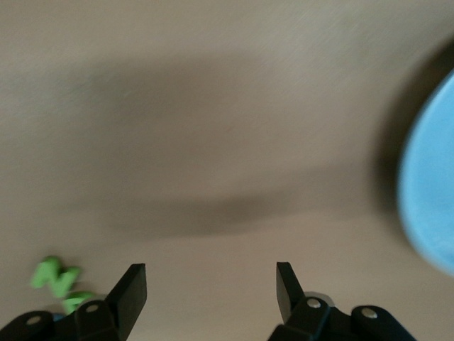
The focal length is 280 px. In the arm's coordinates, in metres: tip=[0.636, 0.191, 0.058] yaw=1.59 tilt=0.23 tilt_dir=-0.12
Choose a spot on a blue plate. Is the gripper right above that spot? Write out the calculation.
Blue plate: pixel (426, 174)
Spot straight below the gripper: (216, 220)
Offset right in the image ≈ 0.149 m
Offset up in the image ≈ 0.043 m
Image right, in the arm's axes = (cos(yaw), sin(yaw)) = (cos(1.59), sin(1.59)) = (-0.019, 1.000)
Image up, in the arm's axes = (-sin(yaw), cos(yaw)) = (-1.000, -0.019)
Move = offset right * image right + offset up * image up = 0.149 * (-0.019, 1.000) + 0.043 * (-1.000, -0.019) = (-0.046, 0.148) m
Goal = tip + move = (0.636, 0.191) + (-0.046, 0.148) = (0.590, 0.339) m
Distance to move = sqrt((-0.046)^2 + 0.148^2) = 0.155 m
Lined up (within 0.02 m)? 0.155 >= 0.02, so no
